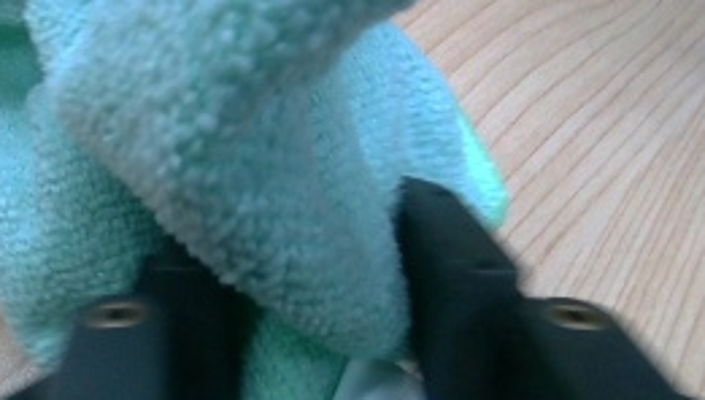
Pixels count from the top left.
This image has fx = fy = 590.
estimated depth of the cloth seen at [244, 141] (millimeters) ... 62
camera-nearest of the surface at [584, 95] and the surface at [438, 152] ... surface at [438, 152]
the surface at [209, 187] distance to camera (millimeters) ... 62
